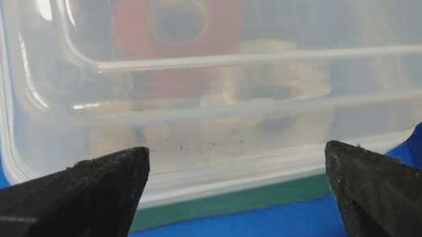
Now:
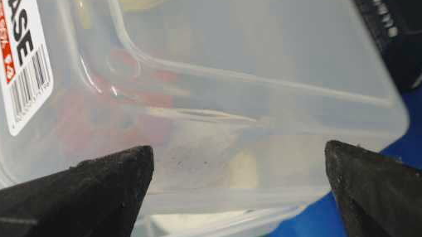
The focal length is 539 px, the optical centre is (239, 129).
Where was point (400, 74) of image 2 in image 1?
out of view
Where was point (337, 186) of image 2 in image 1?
on the gripper
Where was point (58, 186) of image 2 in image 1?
on the gripper
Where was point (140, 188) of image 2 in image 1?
on the gripper
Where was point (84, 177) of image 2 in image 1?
on the gripper
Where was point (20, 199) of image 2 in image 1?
on the gripper
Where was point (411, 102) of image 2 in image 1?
out of view
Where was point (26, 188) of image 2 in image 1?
on the gripper
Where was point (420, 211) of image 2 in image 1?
on the gripper
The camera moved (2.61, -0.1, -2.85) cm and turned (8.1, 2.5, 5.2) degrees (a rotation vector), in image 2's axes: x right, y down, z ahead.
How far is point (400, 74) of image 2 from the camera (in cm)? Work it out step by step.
Same point in image 1: out of view, so can't triangulate
Depth ≈ 35.8 cm
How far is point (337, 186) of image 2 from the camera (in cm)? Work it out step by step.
Same point in image 1: it moves with the camera, so can't triangulate
Depth ≈ 14.9 cm
